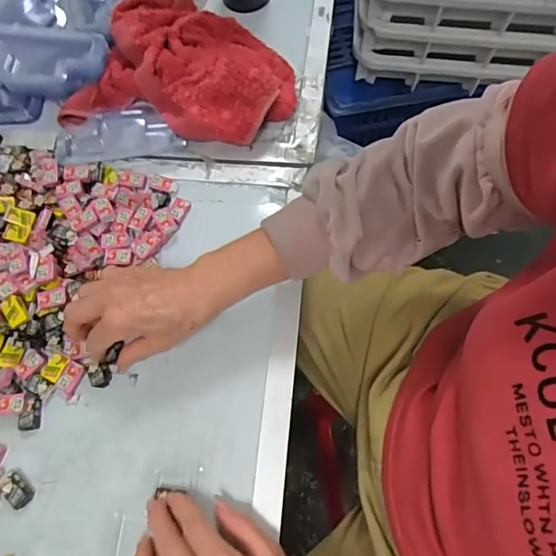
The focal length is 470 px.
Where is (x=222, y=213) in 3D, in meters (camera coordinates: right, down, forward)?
(-0.060, -0.068, 0.490)

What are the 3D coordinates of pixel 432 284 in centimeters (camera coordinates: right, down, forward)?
(16.8, 0.7, 51.4)

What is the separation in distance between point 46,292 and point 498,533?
1.310ft

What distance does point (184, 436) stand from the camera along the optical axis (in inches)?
15.93

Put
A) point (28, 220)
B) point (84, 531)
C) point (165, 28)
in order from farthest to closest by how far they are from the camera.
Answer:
1. point (165, 28)
2. point (28, 220)
3. point (84, 531)

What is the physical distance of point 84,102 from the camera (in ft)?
1.741

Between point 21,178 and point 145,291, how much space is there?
0.233m

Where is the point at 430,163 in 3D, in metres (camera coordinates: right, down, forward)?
(0.106, -0.080, 0.328)

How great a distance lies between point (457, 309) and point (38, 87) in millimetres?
513

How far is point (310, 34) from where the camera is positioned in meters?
0.573

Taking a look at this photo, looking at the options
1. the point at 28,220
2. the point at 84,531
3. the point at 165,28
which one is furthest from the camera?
the point at 165,28

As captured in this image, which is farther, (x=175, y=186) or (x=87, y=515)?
(x=175, y=186)

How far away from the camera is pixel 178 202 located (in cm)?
48.4

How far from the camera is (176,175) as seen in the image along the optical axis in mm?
505

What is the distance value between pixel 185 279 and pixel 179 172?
17.4cm

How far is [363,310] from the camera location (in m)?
0.505

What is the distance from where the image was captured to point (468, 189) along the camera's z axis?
0.306 meters

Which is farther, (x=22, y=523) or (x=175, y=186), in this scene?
(x=175, y=186)

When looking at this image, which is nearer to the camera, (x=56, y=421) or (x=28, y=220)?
(x=56, y=421)

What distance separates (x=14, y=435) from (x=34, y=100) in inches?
14.79

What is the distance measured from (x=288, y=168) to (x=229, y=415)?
263mm

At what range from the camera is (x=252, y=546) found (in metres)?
0.343

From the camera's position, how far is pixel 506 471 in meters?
0.252
